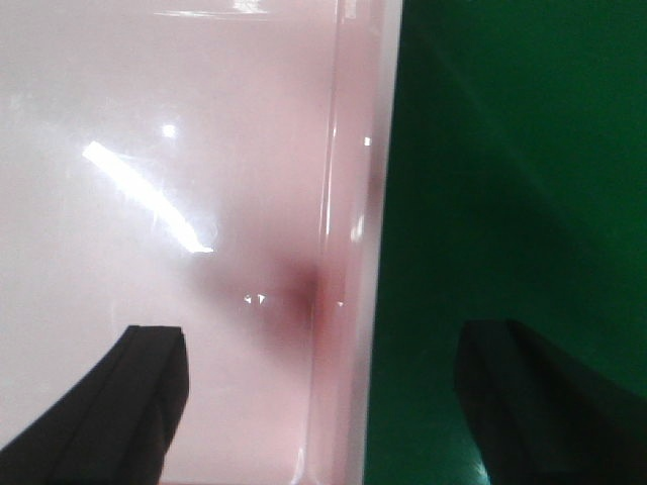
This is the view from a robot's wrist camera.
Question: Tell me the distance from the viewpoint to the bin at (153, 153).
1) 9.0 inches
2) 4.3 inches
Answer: 1) 9.0 inches

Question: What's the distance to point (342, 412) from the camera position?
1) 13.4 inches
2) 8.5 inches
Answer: 2) 8.5 inches

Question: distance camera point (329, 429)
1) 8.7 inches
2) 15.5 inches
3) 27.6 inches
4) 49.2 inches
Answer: 1) 8.7 inches

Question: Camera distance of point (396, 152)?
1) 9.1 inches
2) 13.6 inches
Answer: 1) 9.1 inches

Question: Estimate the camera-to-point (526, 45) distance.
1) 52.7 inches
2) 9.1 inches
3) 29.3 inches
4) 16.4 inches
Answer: 2) 9.1 inches

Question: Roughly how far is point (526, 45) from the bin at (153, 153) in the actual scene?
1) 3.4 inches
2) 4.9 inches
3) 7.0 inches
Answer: 3) 7.0 inches

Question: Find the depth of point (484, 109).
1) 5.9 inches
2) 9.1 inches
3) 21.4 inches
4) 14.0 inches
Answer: 2) 9.1 inches

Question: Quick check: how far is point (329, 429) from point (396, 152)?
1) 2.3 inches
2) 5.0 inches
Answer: 2) 5.0 inches

